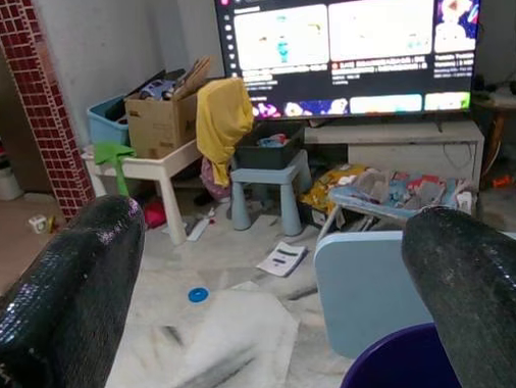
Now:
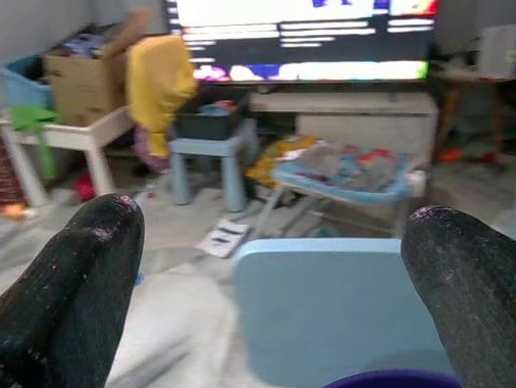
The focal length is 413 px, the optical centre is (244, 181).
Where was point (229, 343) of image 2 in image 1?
[292, 351]
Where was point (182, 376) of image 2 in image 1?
[250, 378]
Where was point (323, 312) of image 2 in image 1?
[383, 288]
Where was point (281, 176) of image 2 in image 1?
[336, 197]
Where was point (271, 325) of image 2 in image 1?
[341, 299]
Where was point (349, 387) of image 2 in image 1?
[406, 330]
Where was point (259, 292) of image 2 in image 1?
[331, 272]
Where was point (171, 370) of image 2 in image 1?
[240, 372]
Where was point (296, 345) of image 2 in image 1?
[361, 317]
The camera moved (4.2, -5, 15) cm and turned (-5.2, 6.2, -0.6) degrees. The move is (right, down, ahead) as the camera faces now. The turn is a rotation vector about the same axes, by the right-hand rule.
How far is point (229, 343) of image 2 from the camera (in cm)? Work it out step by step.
Match in image 1: (292, 351)
Lens distortion: small
With the camera's turn undone = (292, 351) rotated by (5.2, -6.2, 0.6) degrees = (245, 308)
Disparity in y = 308 - 343 = -35 px
Pixels from centre = 308 - 181 = 127 px
Depth = (focal length * move down - pixels from centre * move ahead) / disparity = (413 * (-5) - 127 * 15) / (-35) = (-2065 - 1905) / (-35) = -3970 / (-35) = 113.4 cm
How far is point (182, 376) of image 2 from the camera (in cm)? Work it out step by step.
Match in image 1: (250, 378)
Lens distortion: small
With the camera's turn undone = (250, 378) rotated by (5.2, -6.2, 0.6) degrees = (204, 334)
Disparity in y = 334 - 376 = -42 px
Pixels from centre = 334 - 181 = 153 px
Depth = (focal length * move down - pixels from centre * move ahead) / disparity = (413 * (-5) - 153 * 15) / (-42) = (-2065 - 2295) / (-42) = -4360 / (-42) = 103.8 cm
